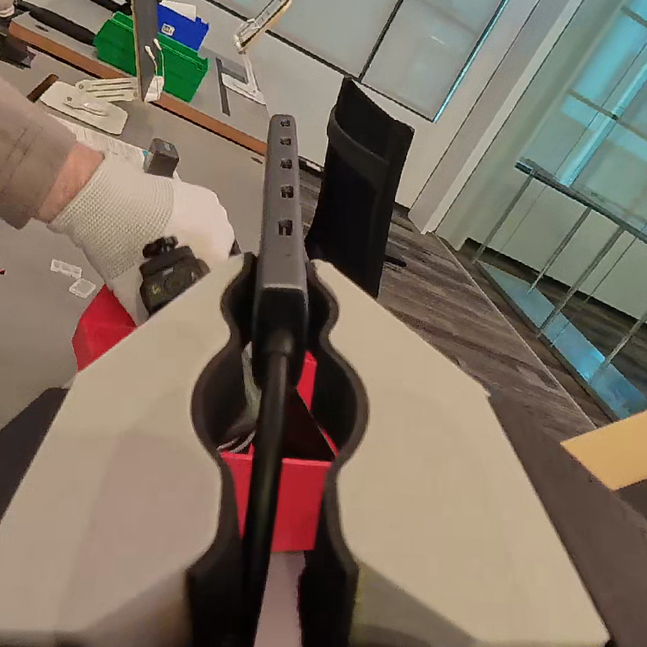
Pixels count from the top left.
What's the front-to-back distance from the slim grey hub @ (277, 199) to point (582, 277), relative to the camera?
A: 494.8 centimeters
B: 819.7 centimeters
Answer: A
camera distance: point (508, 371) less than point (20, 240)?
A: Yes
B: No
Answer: B
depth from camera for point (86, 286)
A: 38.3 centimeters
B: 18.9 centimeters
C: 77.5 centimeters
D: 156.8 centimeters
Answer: C
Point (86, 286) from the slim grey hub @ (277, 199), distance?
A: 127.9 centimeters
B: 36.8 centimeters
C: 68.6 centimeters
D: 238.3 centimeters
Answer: C
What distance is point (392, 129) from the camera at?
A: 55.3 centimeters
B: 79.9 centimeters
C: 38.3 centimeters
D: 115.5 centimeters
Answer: D
